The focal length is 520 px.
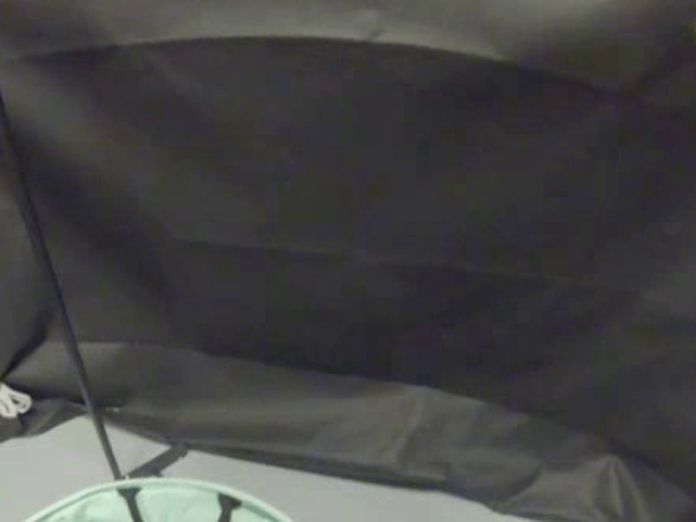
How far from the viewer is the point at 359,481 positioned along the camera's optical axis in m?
0.794

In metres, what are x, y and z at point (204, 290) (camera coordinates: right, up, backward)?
(-0.231, -0.054, -0.787)

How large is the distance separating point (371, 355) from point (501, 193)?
0.379m

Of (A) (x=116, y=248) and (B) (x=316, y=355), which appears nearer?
(A) (x=116, y=248)

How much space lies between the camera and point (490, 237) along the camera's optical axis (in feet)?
2.282

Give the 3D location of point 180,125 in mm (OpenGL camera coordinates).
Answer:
(-206, 214, -637)

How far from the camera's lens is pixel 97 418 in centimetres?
65.0

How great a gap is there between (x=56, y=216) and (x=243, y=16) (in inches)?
18.64

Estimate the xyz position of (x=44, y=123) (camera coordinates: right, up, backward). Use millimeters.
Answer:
(-415, 258, -632)

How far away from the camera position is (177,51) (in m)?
0.579

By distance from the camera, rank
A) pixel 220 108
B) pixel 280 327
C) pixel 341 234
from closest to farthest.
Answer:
pixel 220 108 → pixel 341 234 → pixel 280 327

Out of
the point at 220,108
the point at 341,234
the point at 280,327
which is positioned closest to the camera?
the point at 220,108

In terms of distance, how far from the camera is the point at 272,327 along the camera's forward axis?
2.693ft

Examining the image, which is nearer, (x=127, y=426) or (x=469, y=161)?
(x=469, y=161)

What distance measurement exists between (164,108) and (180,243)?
242mm

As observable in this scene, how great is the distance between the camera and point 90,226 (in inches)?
28.58

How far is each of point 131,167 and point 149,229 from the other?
11.5 cm

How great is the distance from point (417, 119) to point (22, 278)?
0.753m

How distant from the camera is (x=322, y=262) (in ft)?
2.446

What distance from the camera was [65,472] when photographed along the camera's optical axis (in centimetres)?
74.7

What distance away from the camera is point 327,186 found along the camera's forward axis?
67.9cm

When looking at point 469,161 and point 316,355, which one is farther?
point 316,355

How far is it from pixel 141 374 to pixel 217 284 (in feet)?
0.974
